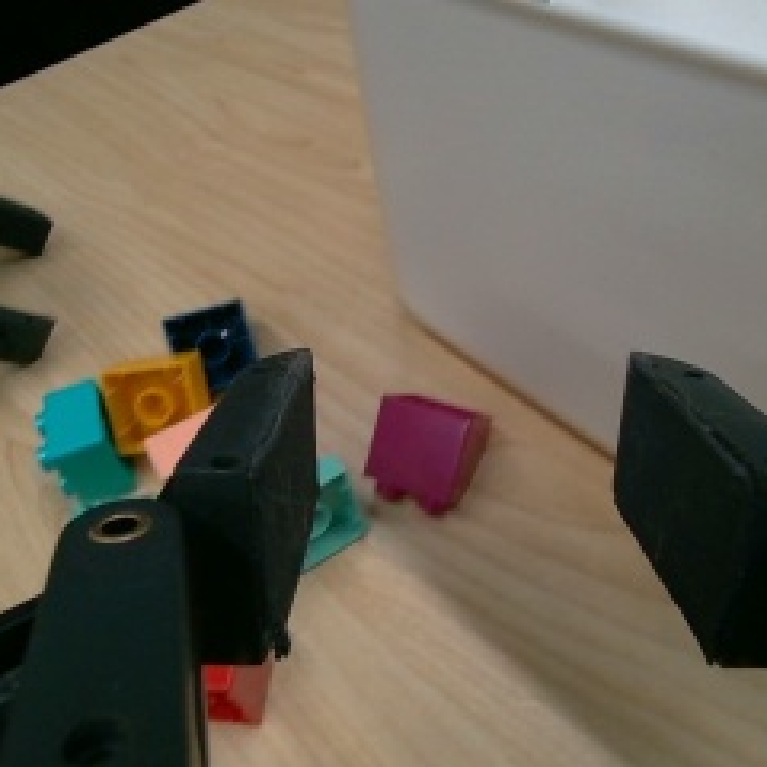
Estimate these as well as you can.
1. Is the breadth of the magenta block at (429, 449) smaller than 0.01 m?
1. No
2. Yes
1
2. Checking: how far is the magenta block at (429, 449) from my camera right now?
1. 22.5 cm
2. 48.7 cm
1
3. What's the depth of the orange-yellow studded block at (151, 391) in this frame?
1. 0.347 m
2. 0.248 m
2
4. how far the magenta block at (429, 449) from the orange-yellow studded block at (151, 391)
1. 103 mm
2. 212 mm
1
